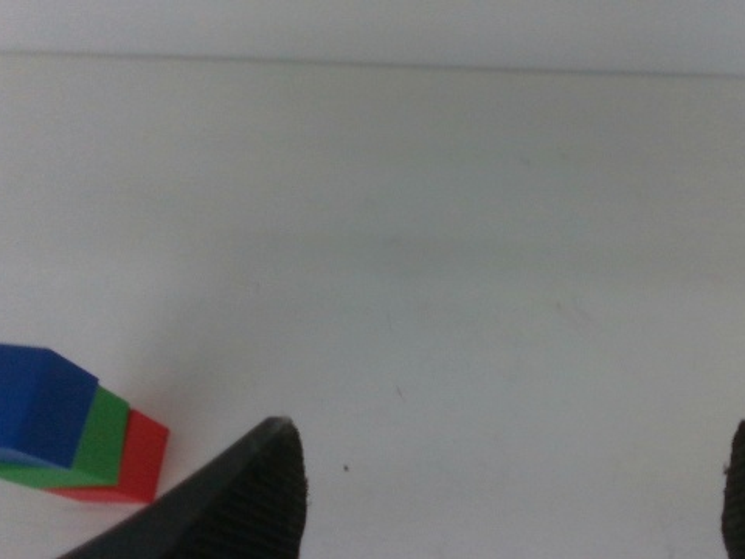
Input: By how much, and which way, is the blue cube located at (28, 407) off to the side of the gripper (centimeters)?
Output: left by 22.3
